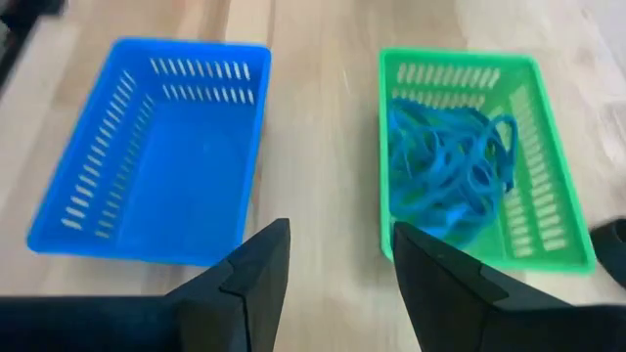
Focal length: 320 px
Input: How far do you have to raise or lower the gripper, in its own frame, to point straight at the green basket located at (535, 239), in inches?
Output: Go 2.1 inches down.
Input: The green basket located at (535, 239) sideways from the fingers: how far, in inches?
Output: 5.2 inches to the right or so.
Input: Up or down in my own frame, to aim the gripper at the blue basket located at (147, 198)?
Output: It's down.
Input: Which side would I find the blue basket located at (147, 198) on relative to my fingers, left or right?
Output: Left, as far as I can tell.
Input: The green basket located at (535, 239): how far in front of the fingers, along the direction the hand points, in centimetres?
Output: Something like 7.8 centimetres.
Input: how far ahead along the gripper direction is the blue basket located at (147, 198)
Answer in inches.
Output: Around 4.5 inches to go.
